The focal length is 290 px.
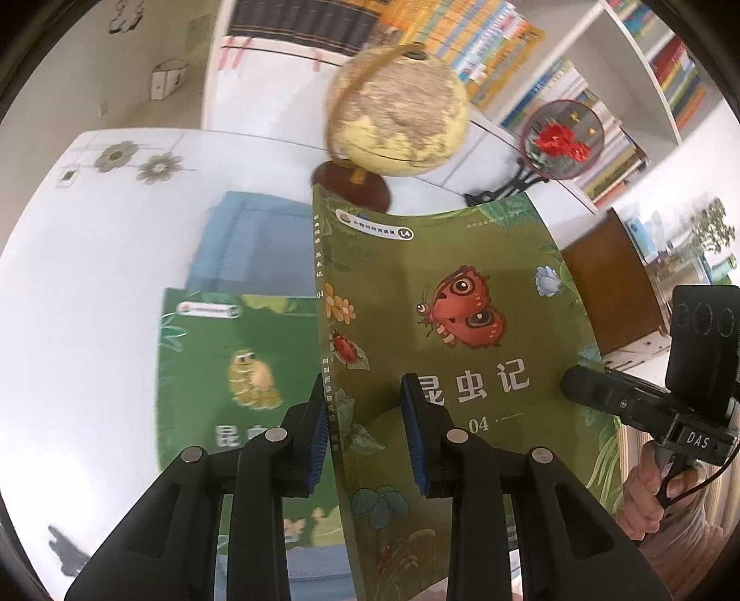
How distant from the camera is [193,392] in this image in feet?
0.589

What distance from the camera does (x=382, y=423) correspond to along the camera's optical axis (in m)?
0.117

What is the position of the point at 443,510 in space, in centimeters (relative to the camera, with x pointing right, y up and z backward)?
(3.3, -8.7, -9.6)

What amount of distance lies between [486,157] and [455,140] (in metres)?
0.273

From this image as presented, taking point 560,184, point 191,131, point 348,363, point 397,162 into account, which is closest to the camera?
point 348,363

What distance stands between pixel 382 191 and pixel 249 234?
238 mm

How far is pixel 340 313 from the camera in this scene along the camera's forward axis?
0.129 meters

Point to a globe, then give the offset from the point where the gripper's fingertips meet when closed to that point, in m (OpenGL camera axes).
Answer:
(397, 125), offset (0.032, 0.226, -0.122)

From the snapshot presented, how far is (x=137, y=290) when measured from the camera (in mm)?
243

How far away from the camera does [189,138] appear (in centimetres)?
36.0

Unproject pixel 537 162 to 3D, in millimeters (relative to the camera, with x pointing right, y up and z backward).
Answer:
(355, 304, -458)

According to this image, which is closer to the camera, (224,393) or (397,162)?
(224,393)

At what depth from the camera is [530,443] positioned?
119 mm

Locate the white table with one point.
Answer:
[92,277]

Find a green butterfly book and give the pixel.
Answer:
(443, 323)

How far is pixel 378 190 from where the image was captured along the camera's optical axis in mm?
447

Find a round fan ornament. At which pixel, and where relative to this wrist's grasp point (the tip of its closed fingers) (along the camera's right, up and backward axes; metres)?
(562, 138), offset (0.389, 0.370, -0.258)

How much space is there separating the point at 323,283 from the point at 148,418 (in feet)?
0.776

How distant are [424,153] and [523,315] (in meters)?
0.230

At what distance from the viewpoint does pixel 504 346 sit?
14.5 cm

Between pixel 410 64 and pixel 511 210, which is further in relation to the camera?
pixel 410 64
